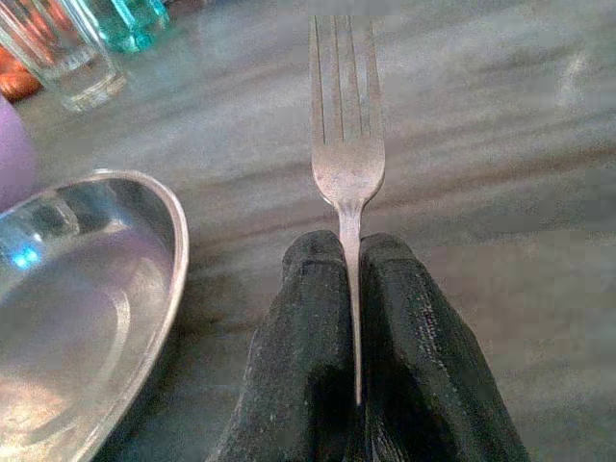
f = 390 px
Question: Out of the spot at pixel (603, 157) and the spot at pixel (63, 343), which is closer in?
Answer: spot at pixel (603, 157)

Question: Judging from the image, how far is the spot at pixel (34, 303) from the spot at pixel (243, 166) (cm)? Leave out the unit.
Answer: 10.9

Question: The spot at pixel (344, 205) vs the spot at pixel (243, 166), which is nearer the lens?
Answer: spot at pixel (344, 205)

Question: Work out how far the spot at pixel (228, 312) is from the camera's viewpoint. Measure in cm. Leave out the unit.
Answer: 13.3

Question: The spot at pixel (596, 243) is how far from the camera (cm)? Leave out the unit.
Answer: 11.0

